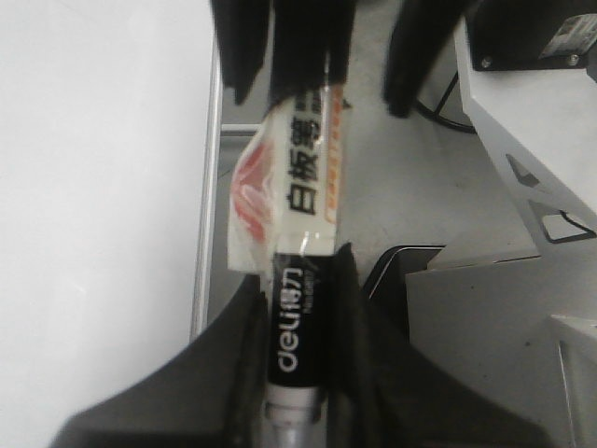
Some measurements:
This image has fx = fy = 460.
approx. length of the label seen at (301, 277) ... 2.8 centimeters
camera-to-whiteboard distance ... 36.1 centimeters
required jaw opening for the label seen at (301, 277) ... 1.2 centimeters
estimated 3D distance, the label seen at (301, 277) to the whiteboard seen at (104, 79) ... 32.1 centimeters
the label seen at (301, 277) z distance from camera ... 10.2 centimeters
